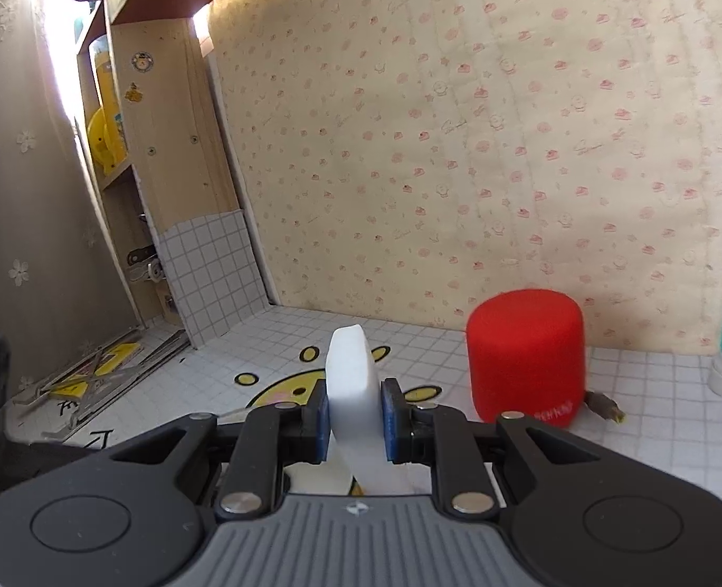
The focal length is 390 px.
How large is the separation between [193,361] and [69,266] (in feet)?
0.958

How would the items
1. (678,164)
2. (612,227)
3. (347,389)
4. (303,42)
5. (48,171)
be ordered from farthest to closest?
(48,171) > (303,42) > (612,227) > (678,164) > (347,389)

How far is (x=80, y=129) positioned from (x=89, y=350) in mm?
371

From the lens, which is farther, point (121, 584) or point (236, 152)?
point (236, 152)

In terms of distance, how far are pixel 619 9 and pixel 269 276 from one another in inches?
20.83

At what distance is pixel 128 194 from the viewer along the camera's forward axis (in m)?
0.570

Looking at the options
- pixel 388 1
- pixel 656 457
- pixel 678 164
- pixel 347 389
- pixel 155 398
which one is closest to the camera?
pixel 347 389

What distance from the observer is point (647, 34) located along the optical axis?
170mm

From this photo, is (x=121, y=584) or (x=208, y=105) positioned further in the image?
(x=208, y=105)

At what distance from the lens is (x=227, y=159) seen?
1.659 feet

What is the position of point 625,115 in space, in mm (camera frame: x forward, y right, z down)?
(210, 185, -125)

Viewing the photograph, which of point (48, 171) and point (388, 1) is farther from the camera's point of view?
point (48, 171)

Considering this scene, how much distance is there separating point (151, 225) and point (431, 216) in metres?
0.329

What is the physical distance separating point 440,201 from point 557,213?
0.107 meters

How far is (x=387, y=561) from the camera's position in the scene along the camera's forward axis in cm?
4.5

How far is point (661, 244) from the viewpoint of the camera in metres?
0.232

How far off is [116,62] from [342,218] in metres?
0.357

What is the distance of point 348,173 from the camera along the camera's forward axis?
39.0 centimetres

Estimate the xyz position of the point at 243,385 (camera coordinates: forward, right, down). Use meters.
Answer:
(0.379, -0.118, 0.093)

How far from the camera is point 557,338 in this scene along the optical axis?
201 mm

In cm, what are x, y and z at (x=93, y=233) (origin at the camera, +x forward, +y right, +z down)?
(54.1, -44.2, -10.0)

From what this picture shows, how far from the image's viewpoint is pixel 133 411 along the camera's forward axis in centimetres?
36.4

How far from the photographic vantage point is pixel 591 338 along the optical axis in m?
0.303
